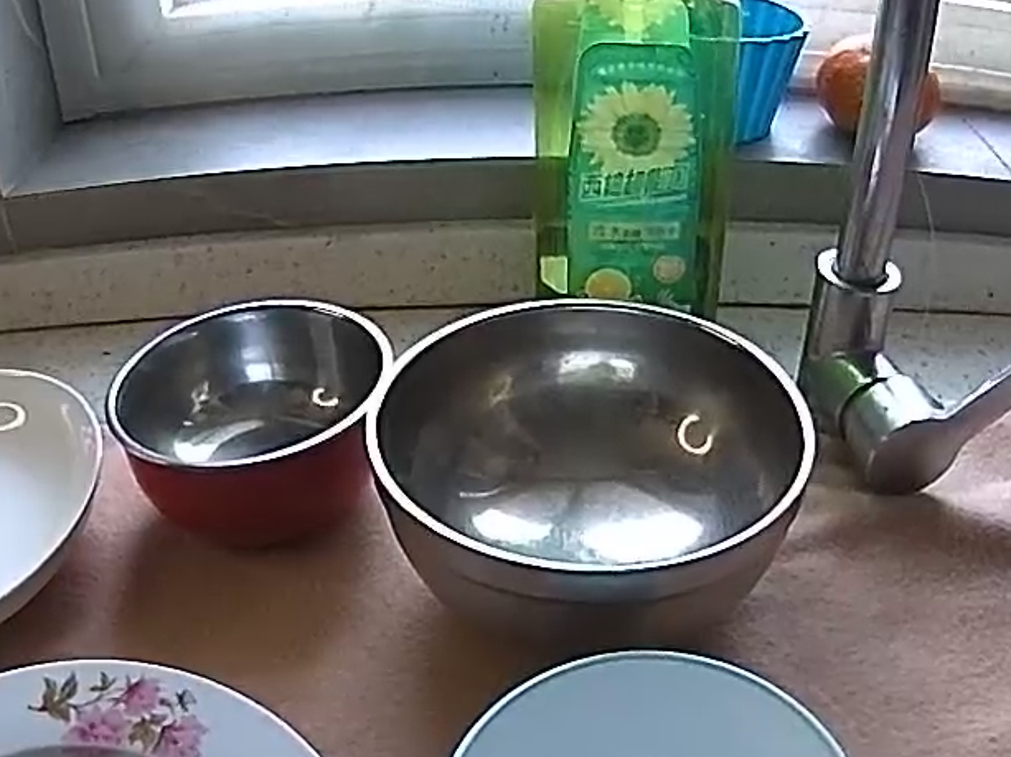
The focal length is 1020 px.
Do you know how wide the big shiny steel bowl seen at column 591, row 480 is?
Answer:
approximately 0.140 m
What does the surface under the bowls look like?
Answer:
A brownish-orange, cloth-like covering
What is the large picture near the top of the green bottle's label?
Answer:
A yellow flower
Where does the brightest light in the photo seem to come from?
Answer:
It comes from the window at the back.
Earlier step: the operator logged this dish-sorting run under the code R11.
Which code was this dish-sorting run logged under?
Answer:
R11
